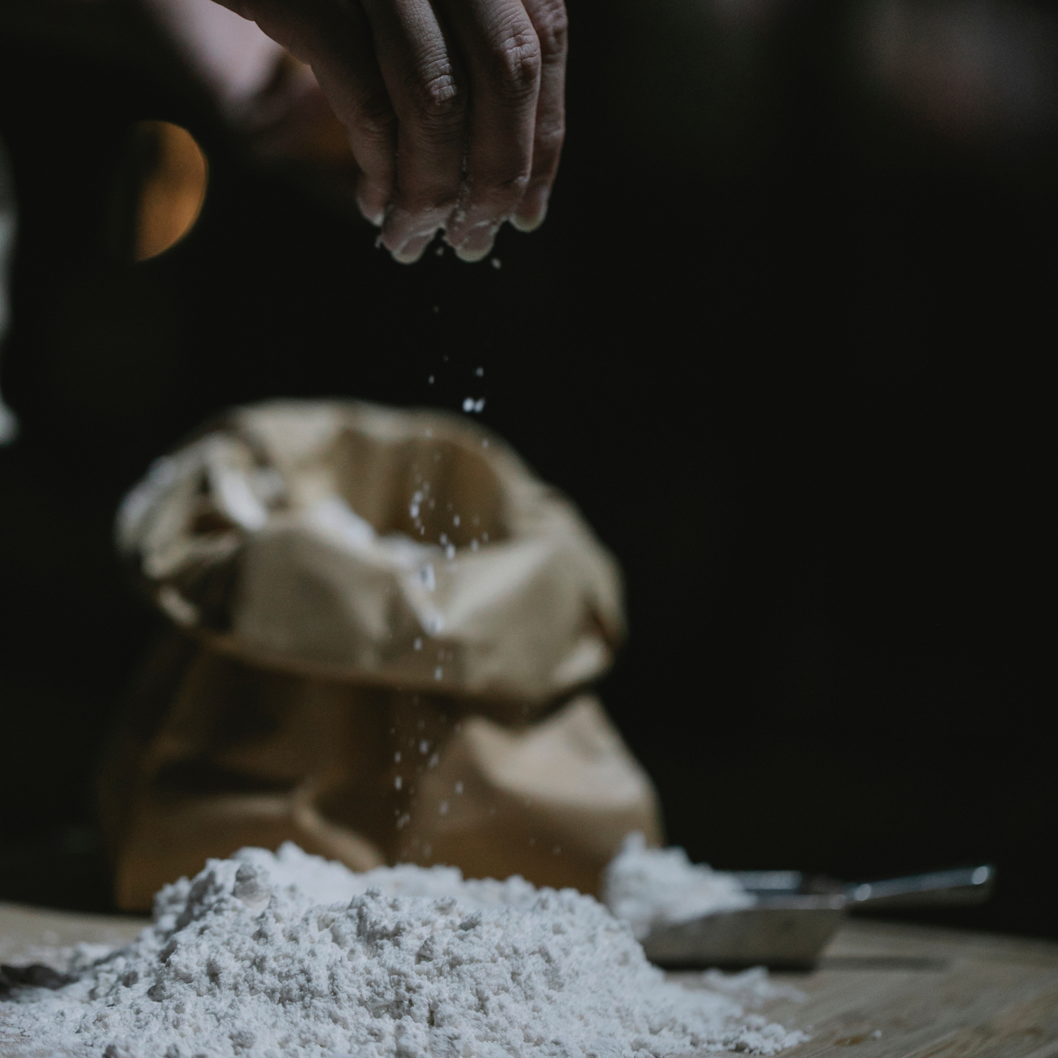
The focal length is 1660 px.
The width of the scoop handle is 1.6 cm.
The depth of the scoop handle is 85.3 cm.
